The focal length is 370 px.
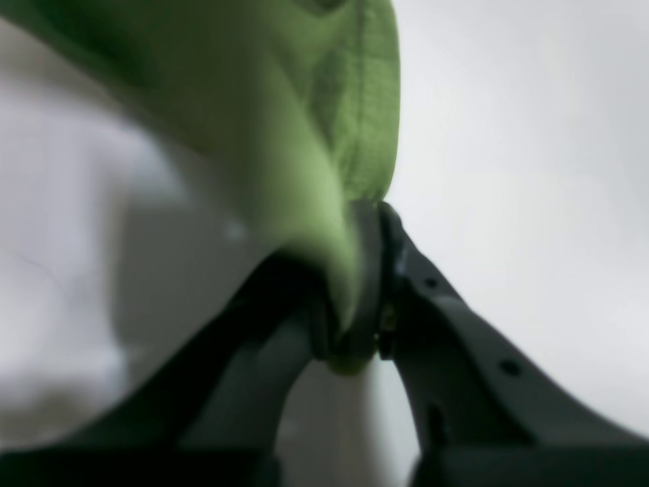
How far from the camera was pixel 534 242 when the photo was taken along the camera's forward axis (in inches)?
4.96

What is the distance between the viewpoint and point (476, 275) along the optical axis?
0.416 ft

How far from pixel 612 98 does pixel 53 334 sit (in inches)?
9.18

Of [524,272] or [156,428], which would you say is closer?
[156,428]

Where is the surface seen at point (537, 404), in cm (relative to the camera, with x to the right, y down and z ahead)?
(3.2, 2.4, 5.2)

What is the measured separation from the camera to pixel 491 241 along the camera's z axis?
0.13 meters

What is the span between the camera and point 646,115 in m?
0.13

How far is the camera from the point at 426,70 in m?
0.16

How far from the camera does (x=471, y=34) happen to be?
0.512ft

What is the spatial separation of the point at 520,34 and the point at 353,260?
0.13 m

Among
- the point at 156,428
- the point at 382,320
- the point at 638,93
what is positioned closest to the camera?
the point at 156,428

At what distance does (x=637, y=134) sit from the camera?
129 millimetres

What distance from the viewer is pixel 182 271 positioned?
0.14m

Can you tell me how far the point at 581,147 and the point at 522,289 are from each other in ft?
0.20

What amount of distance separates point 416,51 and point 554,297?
0.12 m

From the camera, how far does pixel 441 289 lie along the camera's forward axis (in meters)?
0.08

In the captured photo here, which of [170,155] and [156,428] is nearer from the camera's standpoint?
[156,428]

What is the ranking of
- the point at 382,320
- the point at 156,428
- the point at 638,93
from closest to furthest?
1. the point at 156,428
2. the point at 382,320
3. the point at 638,93

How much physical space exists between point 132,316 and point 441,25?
176 mm

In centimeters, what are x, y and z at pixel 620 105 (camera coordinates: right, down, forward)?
(11.5, -5.4, 13.3)

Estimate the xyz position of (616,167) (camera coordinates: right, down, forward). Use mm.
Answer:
(108, -28, 127)

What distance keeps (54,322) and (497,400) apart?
159 millimetres

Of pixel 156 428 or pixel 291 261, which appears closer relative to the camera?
pixel 156 428
